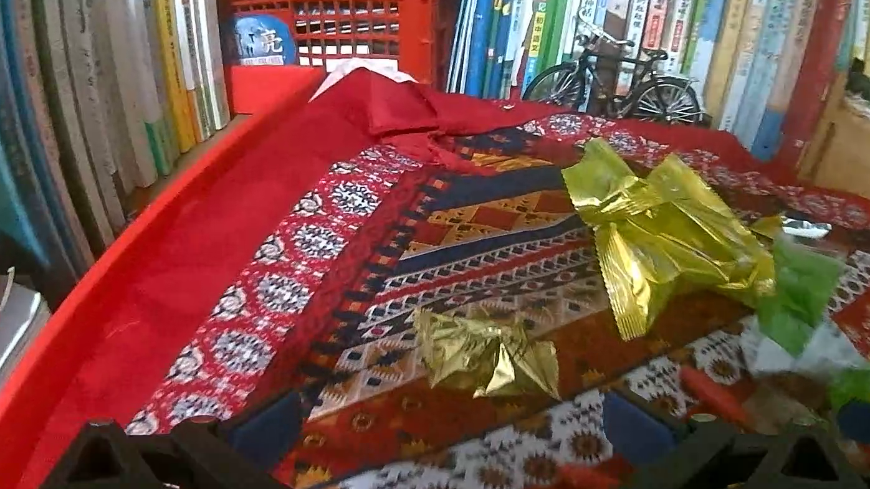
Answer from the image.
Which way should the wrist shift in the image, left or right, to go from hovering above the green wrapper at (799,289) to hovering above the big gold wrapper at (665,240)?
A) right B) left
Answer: B)
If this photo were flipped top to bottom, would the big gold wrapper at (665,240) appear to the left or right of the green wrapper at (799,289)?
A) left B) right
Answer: A)
